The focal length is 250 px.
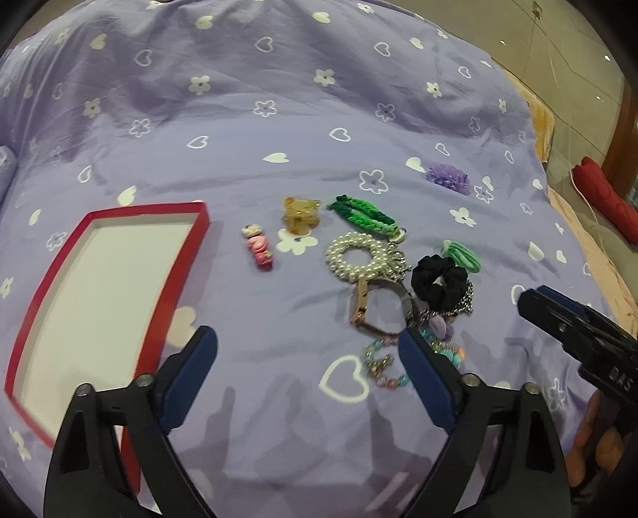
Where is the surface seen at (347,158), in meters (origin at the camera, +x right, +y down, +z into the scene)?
(0.061, -0.162, 0.357)

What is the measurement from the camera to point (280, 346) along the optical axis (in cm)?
18.2

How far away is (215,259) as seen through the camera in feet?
0.77

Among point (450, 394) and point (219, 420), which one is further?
point (219, 420)

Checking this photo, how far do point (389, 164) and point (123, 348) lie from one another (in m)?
0.44

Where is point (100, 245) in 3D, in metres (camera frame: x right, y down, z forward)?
(-0.272, -0.023, 0.238)

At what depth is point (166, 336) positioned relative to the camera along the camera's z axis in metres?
0.18

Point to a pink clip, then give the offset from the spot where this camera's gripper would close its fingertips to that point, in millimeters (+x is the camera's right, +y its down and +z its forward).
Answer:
(259, 248), offset (-46, -48, 105)

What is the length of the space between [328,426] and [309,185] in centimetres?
26.9

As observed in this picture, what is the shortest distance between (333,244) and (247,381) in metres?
0.15

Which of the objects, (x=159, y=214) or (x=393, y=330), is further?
(x=159, y=214)

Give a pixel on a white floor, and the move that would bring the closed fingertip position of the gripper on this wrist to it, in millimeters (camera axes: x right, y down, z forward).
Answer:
(106, 292), offset (-216, -2, 68)

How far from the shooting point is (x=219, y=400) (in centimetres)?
14.7

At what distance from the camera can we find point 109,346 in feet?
0.53

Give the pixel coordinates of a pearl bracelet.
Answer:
(359, 255)

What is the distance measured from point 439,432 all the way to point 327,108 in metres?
0.52

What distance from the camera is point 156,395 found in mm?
61

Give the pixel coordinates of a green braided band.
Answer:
[361, 212]

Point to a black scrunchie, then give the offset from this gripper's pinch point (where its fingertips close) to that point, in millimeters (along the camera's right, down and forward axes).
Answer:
[438, 279], offset (120, -20, 72)

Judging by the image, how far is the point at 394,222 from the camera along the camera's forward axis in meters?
0.26

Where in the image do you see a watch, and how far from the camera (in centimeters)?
[375,307], 21.2 centimeters

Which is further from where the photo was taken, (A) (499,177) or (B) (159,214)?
(A) (499,177)

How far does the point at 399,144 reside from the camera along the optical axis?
0.41 meters
